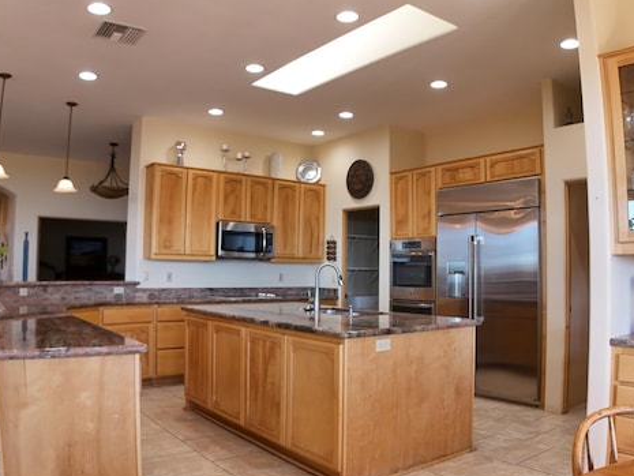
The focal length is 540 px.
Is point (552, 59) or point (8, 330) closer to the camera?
point (8, 330)

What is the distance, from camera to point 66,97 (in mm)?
5507

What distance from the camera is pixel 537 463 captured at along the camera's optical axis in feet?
11.3

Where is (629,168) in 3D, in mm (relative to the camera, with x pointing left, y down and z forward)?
(-1710, -381, 2910)

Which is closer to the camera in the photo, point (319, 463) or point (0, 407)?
point (0, 407)

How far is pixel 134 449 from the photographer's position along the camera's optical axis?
261 centimetres

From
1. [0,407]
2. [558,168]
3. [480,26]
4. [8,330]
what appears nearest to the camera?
[0,407]

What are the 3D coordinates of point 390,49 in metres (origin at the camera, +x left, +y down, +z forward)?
(-0.58, -1.49, 4.27)

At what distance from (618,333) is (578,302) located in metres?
1.99

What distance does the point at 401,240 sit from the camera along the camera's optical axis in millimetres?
6175

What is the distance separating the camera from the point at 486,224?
5.27 m

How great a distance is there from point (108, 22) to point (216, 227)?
9.65 ft

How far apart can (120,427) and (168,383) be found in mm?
3477

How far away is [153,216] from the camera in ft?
19.7

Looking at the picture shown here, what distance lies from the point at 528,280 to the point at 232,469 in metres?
3.11

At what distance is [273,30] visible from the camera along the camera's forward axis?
391 centimetres

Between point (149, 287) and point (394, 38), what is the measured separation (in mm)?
3865

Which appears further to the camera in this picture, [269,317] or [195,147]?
[195,147]

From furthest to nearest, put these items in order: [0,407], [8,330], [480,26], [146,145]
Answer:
[146,145]
[480,26]
[8,330]
[0,407]

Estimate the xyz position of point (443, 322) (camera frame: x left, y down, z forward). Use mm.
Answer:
(-844, 562, 3574)

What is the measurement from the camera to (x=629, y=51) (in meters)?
2.91

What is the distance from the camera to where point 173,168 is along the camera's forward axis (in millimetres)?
6114

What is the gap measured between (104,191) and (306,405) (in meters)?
4.68
